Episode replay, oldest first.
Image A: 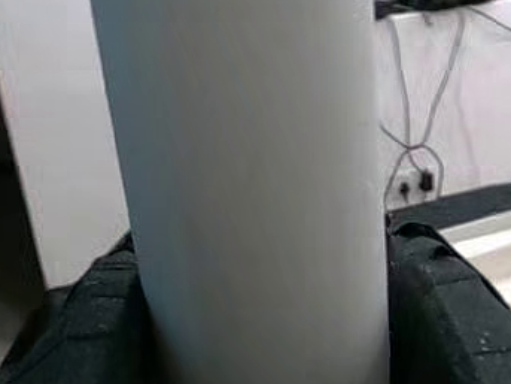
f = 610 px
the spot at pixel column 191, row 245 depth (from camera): 7cm
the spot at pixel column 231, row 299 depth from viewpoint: 7cm
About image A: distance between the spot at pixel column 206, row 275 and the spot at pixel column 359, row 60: 3cm
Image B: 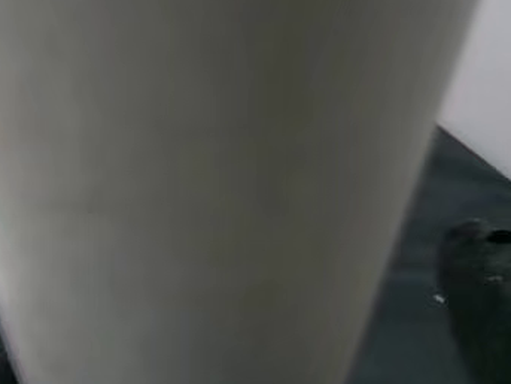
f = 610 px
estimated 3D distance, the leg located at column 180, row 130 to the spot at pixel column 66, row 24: 1cm
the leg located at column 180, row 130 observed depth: 5cm
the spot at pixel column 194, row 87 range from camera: 5cm
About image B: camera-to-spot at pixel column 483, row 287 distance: 9cm
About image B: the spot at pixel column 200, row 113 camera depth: 5cm
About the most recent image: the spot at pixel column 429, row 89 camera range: 6cm
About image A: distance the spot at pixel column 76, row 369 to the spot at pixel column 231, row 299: 2cm
